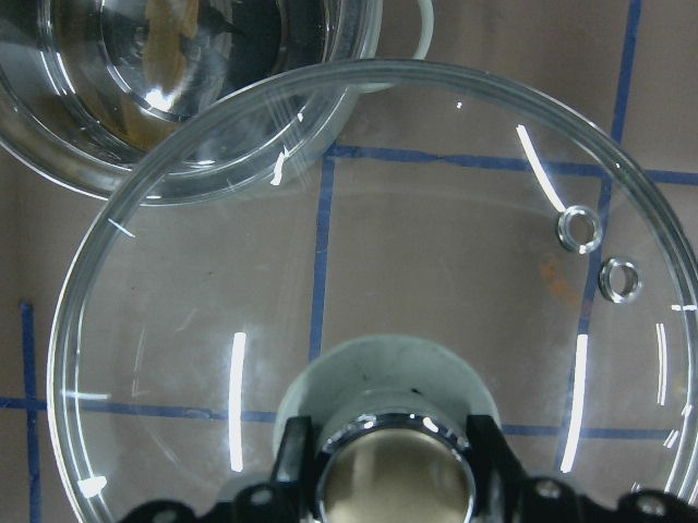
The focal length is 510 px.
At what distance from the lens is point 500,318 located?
445 mm

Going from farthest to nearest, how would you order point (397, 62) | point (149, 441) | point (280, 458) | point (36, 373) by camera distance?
point (36, 373)
point (149, 441)
point (397, 62)
point (280, 458)

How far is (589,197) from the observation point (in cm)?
42.7

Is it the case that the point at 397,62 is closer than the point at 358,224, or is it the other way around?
the point at 397,62

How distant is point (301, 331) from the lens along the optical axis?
421 mm

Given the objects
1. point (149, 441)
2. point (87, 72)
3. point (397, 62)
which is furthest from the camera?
point (149, 441)

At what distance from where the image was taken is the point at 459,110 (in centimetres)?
41.1

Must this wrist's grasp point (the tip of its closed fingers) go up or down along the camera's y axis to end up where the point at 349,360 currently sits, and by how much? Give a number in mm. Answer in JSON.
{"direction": "up", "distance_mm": 28}

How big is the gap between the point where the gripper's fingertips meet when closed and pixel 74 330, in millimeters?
119

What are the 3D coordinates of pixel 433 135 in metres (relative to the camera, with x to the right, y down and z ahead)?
(0.067, -0.103, 0.415)

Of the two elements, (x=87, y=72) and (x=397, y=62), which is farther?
(x=87, y=72)

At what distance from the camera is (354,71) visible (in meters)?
0.17

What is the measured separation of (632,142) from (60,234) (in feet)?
1.58

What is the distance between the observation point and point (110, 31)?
14.26 inches

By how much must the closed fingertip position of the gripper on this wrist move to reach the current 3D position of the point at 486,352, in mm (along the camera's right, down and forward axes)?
(108, 23, 290)

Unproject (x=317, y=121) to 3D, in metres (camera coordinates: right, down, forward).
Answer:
(-0.020, -0.086, 0.310)

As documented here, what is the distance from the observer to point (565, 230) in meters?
0.43

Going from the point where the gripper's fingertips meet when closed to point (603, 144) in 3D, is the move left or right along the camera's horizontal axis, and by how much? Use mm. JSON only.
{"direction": "right", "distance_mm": 77}

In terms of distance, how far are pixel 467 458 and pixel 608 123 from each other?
0.38 metres

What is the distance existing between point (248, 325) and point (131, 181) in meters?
0.24

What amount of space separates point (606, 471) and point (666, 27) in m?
0.37

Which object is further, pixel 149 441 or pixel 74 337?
pixel 149 441

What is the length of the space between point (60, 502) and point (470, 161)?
1.564 ft

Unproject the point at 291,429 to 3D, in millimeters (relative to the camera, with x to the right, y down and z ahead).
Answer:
(-17, 48, 146)

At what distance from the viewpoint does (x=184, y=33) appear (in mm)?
365

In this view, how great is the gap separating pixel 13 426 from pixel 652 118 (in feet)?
2.00

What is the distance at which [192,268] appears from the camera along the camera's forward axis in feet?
1.24
